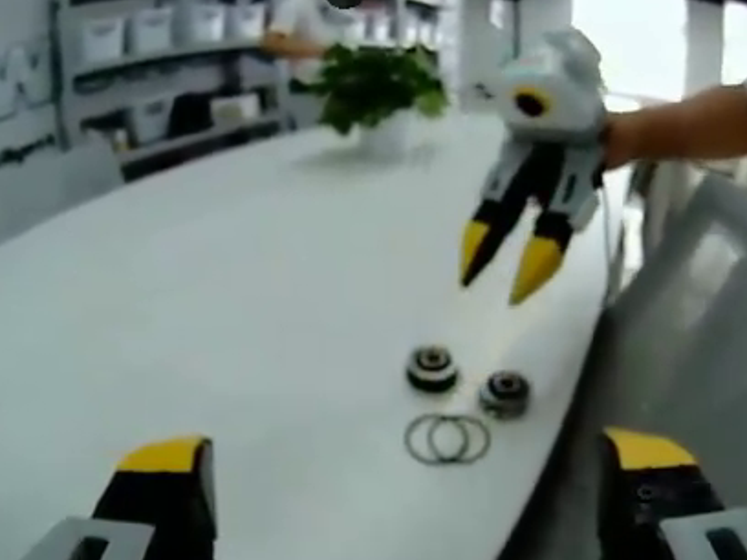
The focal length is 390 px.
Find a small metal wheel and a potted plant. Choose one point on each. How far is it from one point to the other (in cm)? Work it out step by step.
Small metal wheel: at (431, 368), depth ≈ 29.5 cm
Potted plant: at (370, 88), depth ≈ 85.2 cm
Gap in the image plane ≈ 49.2 cm
Depth gap = 85.2 - 29.5 = 55.7 cm
Total distance = √(gap in the image plane² + depth gap²) = √(49.2² + 55.7²) = 74.3 cm
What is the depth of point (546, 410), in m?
0.272
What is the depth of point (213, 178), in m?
0.906
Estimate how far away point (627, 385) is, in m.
0.277
